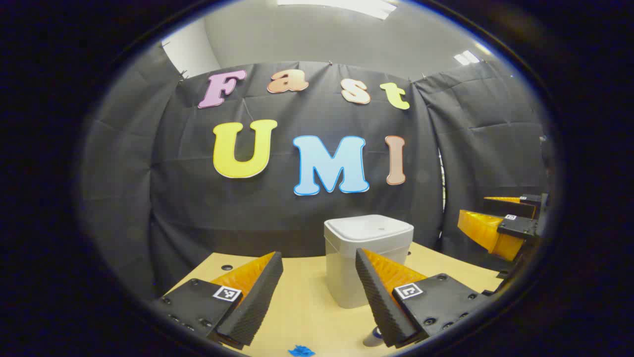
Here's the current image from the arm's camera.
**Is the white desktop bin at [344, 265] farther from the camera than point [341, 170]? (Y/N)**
N

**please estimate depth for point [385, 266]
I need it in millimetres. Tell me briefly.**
The z-distance from the camera to point [385, 266] is 107 mm.

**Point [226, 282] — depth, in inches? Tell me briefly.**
The distance between the lens and point [226, 282] is 3.1 in.

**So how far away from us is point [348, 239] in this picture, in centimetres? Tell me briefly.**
The depth of point [348, 239] is 35.4 cm.

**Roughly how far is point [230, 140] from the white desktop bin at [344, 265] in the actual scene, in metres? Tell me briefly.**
Point [230, 140] and the white desktop bin at [344, 265] sit about 0.885 m from each other.

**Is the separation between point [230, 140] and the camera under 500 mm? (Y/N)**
N

